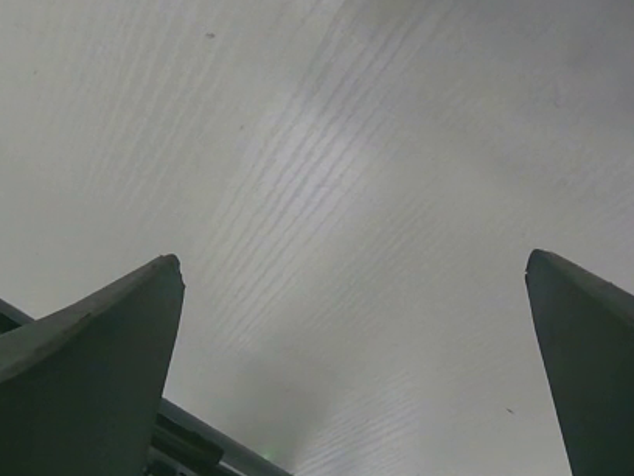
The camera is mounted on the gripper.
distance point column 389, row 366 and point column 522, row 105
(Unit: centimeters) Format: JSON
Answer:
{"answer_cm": 15.5}
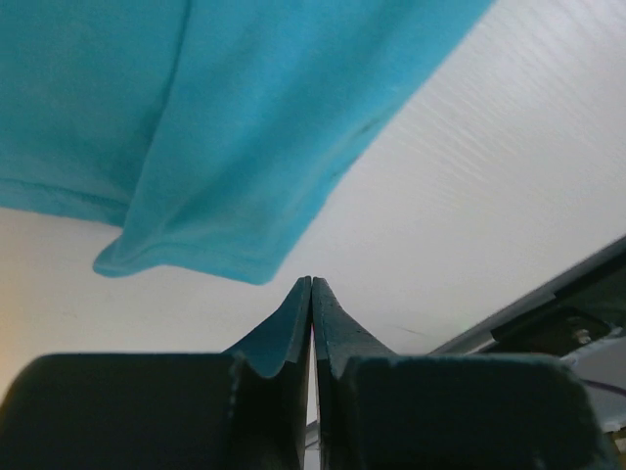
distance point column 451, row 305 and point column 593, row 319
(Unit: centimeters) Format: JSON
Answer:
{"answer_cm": 13.5}
